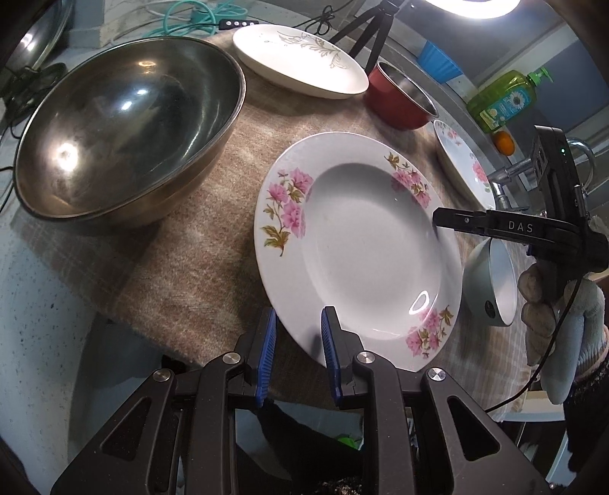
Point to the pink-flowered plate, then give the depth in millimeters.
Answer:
(362, 248), 181 millimeters

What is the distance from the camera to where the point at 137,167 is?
0.135 metres

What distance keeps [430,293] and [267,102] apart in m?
0.239

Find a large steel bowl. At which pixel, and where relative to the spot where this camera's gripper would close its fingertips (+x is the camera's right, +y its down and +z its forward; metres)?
[126, 141], offset (-0.139, -0.124, 0.002)

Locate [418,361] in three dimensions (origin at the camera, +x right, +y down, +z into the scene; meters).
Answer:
(0.092, 0.084, 0.151)

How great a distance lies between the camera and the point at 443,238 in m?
0.202

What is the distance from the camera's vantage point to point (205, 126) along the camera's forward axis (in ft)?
0.398

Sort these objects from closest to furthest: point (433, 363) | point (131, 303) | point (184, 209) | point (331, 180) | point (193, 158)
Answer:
point (193, 158), point (131, 303), point (184, 209), point (331, 180), point (433, 363)

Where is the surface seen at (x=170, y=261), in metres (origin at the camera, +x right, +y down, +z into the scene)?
(-0.083, 0.005, 0.134)

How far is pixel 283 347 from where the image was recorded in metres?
0.147

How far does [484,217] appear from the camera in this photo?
0.464 feet

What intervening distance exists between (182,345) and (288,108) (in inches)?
8.93

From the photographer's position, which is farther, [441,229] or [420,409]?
[441,229]

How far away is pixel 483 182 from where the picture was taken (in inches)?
12.82

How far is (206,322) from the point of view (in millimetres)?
133

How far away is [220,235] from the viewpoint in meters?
0.150

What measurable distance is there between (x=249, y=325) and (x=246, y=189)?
0.316 ft

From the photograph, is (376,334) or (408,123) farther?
(408,123)

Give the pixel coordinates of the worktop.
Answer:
(38, 305)

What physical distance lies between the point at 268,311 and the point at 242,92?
4.53 inches
